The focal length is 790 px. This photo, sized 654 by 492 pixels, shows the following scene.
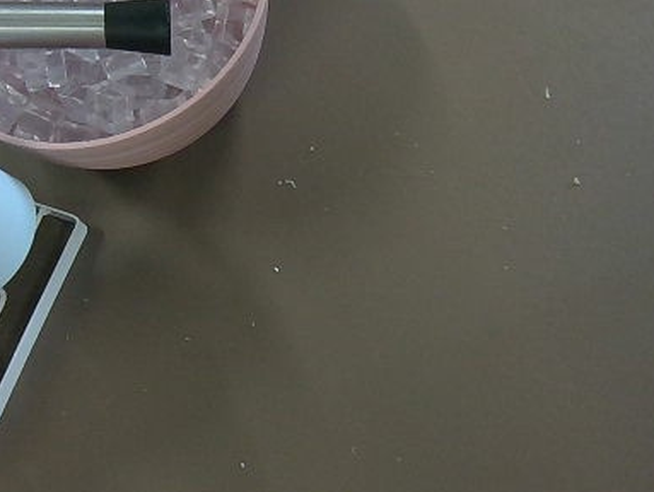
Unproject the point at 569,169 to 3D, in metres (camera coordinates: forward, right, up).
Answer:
(0.471, 0.142, 0.045)

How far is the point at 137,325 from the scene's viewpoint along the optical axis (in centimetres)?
46.4

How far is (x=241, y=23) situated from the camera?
457 millimetres

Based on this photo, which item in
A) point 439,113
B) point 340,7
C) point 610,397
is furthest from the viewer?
point 340,7

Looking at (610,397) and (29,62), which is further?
(29,62)

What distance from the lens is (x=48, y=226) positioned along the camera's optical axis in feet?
1.588

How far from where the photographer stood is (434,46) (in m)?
0.508

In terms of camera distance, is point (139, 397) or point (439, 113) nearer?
point (139, 397)

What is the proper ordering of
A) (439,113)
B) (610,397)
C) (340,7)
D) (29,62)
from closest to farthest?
(610,397) < (29,62) < (439,113) < (340,7)

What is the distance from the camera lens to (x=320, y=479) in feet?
1.393

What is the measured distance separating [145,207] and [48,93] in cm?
8.9

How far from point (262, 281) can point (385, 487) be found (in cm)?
13.4

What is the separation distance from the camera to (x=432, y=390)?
435 millimetres

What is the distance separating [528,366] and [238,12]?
0.848 ft

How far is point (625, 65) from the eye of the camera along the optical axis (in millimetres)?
490

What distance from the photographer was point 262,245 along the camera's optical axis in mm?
473

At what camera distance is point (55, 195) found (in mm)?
498

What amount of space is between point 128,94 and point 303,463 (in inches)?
9.06

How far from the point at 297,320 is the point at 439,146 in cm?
13.7

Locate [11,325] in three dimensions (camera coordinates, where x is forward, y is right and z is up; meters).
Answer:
(0.468, -0.188, -0.047)

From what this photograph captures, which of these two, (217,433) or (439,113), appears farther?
(439,113)

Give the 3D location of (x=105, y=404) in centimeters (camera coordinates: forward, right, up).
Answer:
(44.9, -12.6, -9.0)

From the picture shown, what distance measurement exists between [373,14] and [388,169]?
0.372 feet
